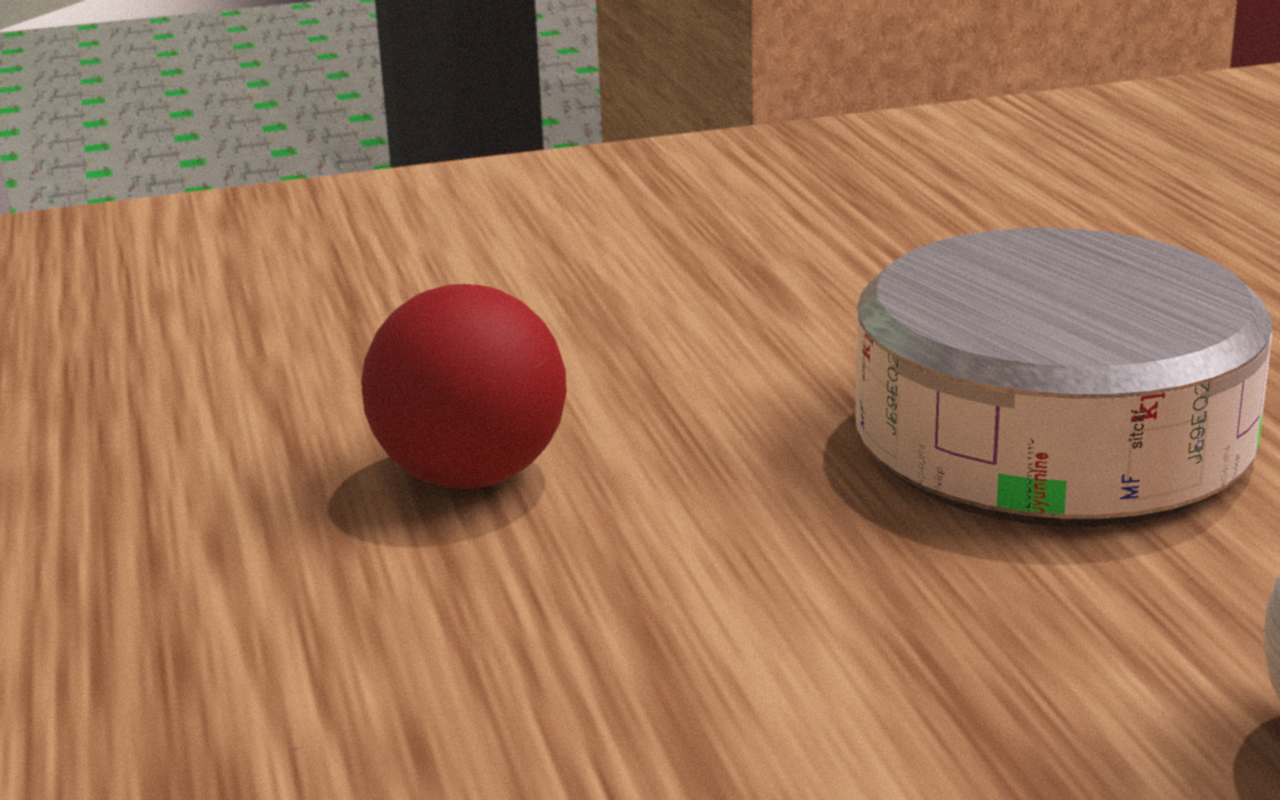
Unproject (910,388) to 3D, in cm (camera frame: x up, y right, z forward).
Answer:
(0.2, 5.4, 37.6)

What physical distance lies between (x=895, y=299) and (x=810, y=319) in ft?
0.270

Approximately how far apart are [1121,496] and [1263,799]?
3.34 inches

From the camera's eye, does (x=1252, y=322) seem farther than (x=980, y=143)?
No

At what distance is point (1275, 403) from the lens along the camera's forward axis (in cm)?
42.1

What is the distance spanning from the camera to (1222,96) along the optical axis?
638mm

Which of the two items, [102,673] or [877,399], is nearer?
[102,673]

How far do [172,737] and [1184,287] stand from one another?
22.2 centimetres

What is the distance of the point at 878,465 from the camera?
40.1 centimetres

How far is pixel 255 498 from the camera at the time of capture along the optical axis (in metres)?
0.397

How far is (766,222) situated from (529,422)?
0.180 m

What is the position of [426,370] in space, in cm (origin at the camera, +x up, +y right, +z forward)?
(0.6, -4.2, 37.3)

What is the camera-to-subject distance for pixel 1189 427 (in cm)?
36.4

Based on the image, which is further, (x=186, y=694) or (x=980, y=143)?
(x=980, y=143)

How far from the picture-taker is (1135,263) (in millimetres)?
406

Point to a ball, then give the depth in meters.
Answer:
(463, 386), 0.372 meters

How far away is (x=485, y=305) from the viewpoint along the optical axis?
14.97 inches

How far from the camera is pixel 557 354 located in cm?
38.8
